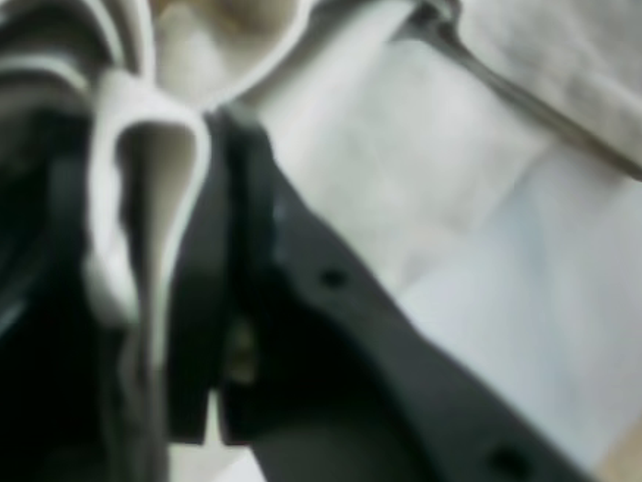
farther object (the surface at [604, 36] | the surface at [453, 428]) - The surface at [604, 36].
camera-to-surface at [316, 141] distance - 0.22 meters.
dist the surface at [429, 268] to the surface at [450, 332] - 0.02 meters.
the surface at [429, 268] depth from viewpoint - 0.24 meters.
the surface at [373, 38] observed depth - 0.23 meters.
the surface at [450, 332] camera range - 0.25 meters.
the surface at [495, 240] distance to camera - 0.26 meters.
